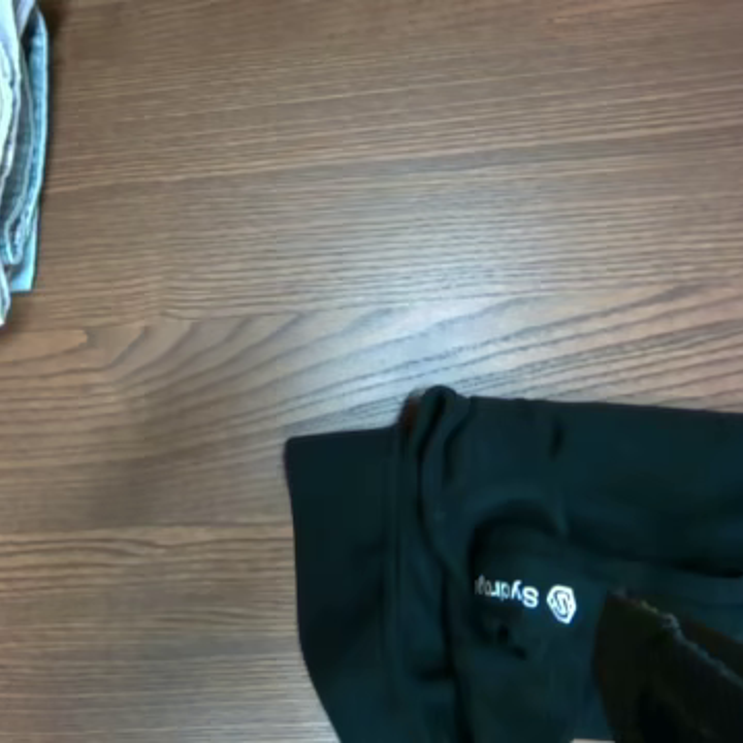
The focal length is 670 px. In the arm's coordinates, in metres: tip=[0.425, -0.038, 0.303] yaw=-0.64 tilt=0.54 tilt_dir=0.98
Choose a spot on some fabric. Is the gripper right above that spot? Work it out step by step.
Fabric: at (504, 508)
Spot straight below the gripper: (289, 473)
Offset right in the image ≈ 0.115 m
Offset up in the image ≈ -0.015 m
Image right, in the arm's axes = (cos(yaw), sin(yaw)) = (cos(-0.64), sin(-0.64)) = (0.802, -0.597)
Image up, in the arm's axes = (-sin(yaw), cos(yaw)) = (0.597, 0.802)
Move = offset right × image right + offset up × image up = 0.115 × (0.802, -0.597) + (-0.015) × (0.597, 0.802) = (0.083, -0.081) m
New position = tip + move = (0.425, -0.038) + (0.083, -0.081) = (0.508, -0.119) m
Distance to move = √(0.083² + (-0.081)²) = 0.116 m
Lined up (within 0.02 m)? 0.116 ≥ 0.02, so no
